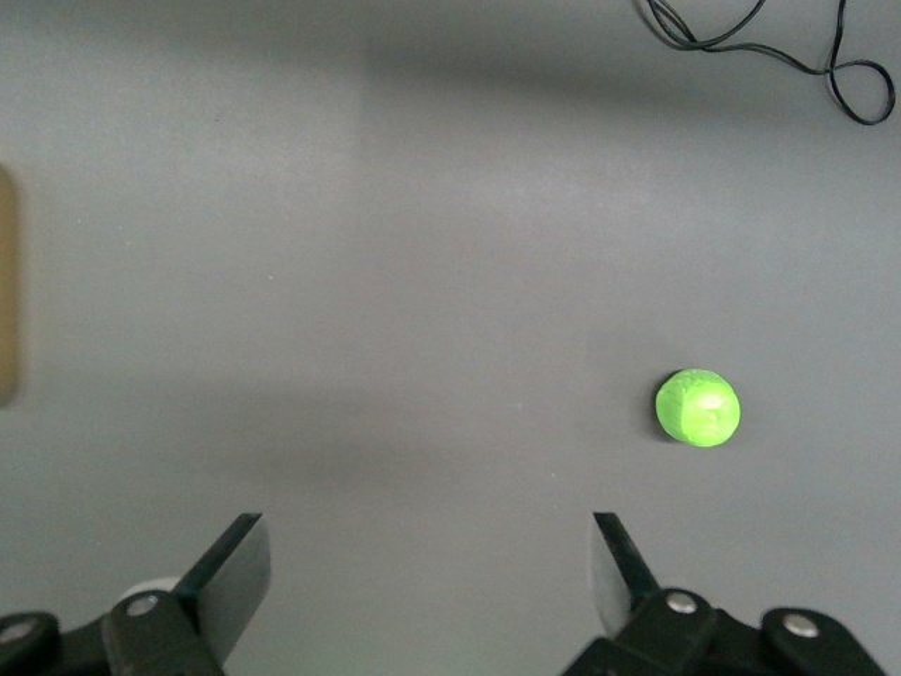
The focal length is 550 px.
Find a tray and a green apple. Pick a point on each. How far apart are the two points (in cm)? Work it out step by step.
Tray: pixel (7, 280), depth ≈ 56.8 cm
Green apple: pixel (696, 409), depth ≈ 50.6 cm
Offset across the image ≈ 70.7 cm
Depth offset = 56.8 − 50.6 = 6.2 cm
Distance = √(offset across the image² + depth offset²) = √(70.7² + 6.2²) = 71.0 cm
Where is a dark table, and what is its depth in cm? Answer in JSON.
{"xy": [351, 280], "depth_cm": 56.1}
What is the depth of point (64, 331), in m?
0.575
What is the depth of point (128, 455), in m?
0.595
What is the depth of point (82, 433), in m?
0.592
